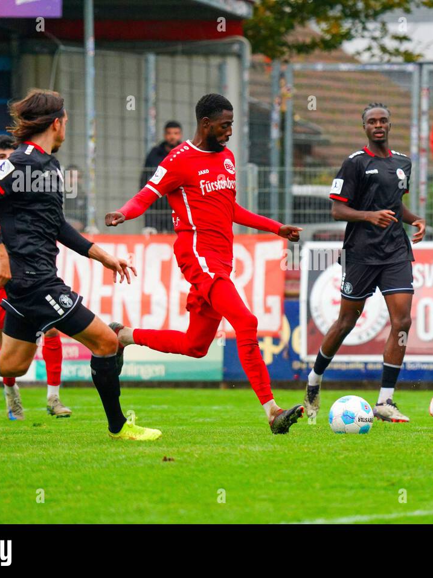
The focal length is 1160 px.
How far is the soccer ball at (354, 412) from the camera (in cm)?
873.4
